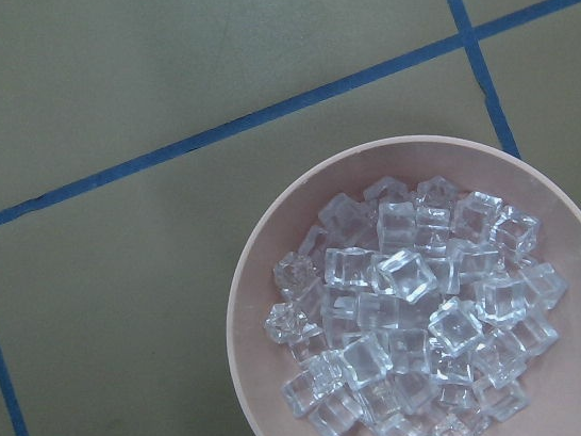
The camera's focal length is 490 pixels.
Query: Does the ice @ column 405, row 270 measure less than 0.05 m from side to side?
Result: yes
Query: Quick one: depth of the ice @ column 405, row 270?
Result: 263 mm
